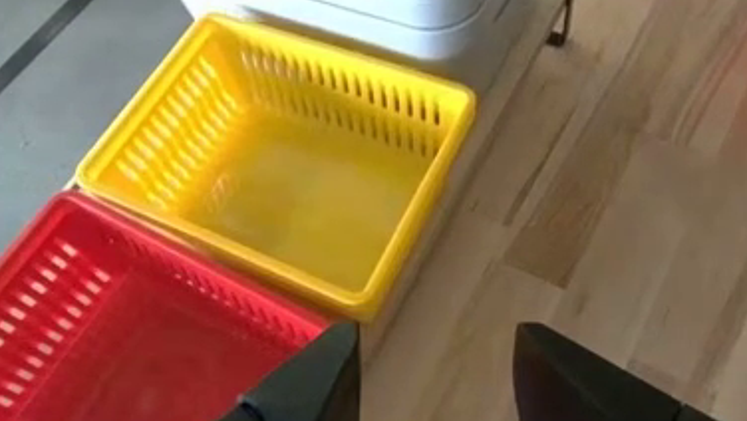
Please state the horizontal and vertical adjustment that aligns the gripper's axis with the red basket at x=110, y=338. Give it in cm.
Left 16.7 cm, down 11.6 cm.
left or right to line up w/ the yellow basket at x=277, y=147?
Left.
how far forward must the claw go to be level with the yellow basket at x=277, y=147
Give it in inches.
11.8 in.
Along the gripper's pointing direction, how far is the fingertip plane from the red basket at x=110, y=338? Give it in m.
0.219 m.
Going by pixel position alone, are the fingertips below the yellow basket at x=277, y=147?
Yes.
